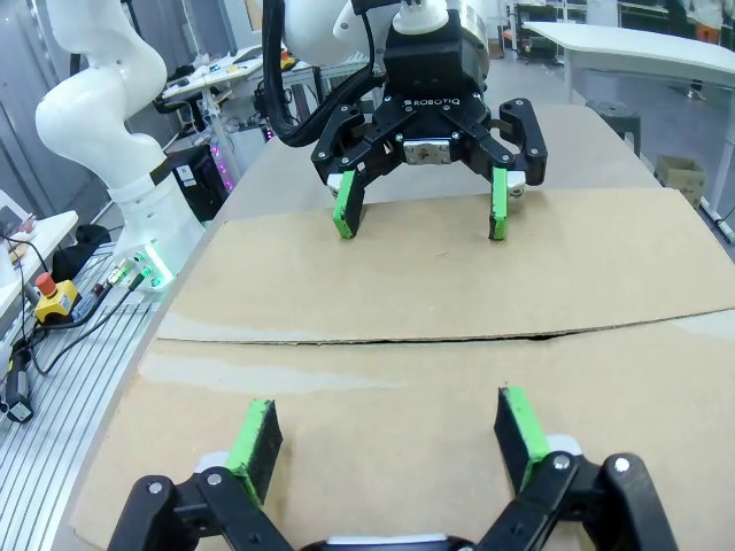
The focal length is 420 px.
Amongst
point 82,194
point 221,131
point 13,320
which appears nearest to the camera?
point 13,320

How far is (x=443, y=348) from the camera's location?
188 millimetres

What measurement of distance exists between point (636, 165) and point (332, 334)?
1.613 feet

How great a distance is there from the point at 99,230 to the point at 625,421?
1.48 m

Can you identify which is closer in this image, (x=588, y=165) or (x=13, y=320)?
(x=588, y=165)

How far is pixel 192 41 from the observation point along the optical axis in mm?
3971

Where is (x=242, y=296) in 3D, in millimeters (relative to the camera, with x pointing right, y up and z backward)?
(-75, -7, -242)

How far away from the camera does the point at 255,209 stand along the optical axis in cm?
52.9

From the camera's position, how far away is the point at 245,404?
0.18m

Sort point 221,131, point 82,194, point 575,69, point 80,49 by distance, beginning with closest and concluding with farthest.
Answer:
point 80,49
point 575,69
point 221,131
point 82,194

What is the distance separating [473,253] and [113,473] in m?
0.23

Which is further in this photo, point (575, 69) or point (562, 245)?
point (575, 69)

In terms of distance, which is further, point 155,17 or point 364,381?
point 155,17

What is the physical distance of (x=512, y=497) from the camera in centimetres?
11.8

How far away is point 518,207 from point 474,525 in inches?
7.69

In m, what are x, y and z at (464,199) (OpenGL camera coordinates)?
(0.063, 0.057, -0.266)

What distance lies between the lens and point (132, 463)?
6.58 inches

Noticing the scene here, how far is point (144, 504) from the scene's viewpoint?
0.08m

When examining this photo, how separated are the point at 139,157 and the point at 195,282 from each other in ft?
1.33

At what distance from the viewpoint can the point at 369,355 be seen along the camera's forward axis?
0.635 feet

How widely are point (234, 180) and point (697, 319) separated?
2413 mm

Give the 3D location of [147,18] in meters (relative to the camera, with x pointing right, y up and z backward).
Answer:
(-2.225, 2.684, -3.176)

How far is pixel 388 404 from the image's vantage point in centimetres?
15.5
